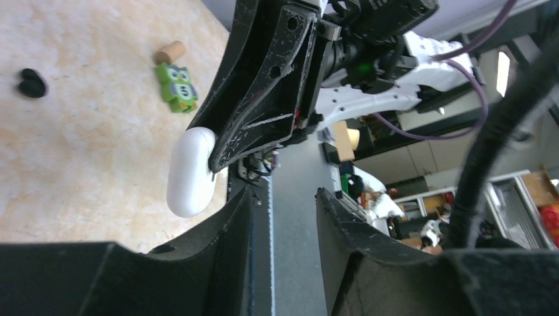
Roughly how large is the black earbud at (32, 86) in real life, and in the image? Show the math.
Physical span ≈ 2.3 cm
Edge pixels: (30, 96), (35, 72)
Apparent span = √((35 - 30)² + (96 - 72)²) = 25 px
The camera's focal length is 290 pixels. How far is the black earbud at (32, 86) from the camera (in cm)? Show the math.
Distance = focal length × physical span / apparent span = 290 × 2.3 / 25 = 26.7 cm
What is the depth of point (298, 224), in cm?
65.1
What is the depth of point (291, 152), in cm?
73.3
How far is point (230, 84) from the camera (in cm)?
20.8
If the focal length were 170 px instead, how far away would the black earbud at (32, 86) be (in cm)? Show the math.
Distance = focal length × physical span / apparent span = 170 × 2.3 / 25 = 15.6 cm
